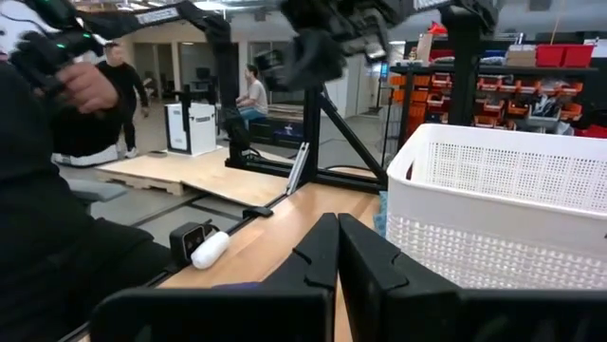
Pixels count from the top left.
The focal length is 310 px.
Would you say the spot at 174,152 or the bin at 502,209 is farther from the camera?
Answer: The spot at 174,152.
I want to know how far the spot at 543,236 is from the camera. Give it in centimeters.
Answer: 16.8 cm.
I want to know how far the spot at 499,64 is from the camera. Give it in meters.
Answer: 1.889 m.
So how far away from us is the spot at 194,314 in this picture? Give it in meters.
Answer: 0.035 m.
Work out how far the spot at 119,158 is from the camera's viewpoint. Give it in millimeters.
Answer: 3360 mm.
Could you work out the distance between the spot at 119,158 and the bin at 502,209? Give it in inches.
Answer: 151.6 in.
